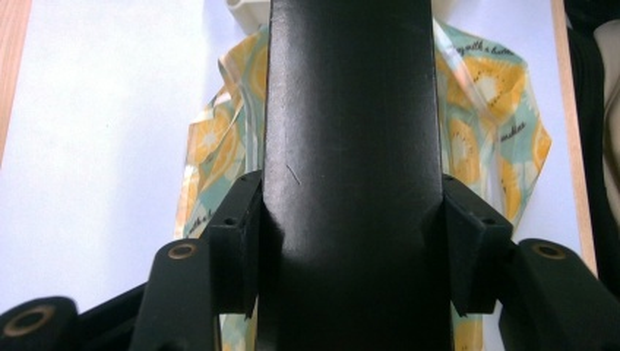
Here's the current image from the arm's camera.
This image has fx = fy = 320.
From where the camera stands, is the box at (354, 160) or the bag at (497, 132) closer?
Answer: The box.
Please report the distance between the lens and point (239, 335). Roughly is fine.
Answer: 16cm.
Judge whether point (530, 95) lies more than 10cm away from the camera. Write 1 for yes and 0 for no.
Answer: 1
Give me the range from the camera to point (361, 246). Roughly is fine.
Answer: 8cm.
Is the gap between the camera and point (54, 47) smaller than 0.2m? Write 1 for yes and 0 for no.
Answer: 0
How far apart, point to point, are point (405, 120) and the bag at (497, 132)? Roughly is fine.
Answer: 13cm.
